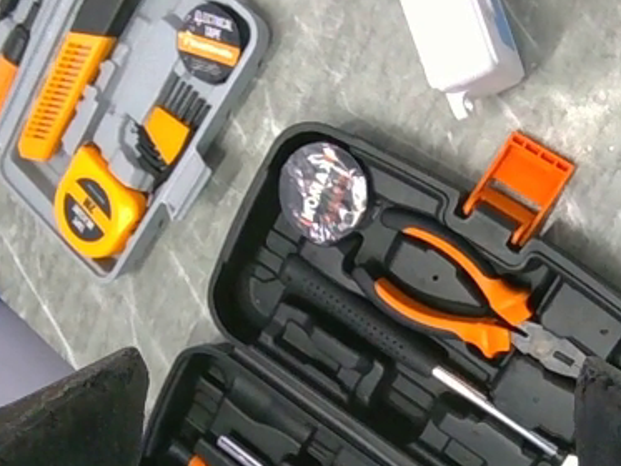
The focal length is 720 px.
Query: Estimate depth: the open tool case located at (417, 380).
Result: 403 mm
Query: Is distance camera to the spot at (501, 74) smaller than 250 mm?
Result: no
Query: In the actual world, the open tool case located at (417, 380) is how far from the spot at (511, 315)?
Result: 78 mm
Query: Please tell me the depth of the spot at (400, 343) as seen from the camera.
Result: 388 mm
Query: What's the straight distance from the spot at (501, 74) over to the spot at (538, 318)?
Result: 124 mm
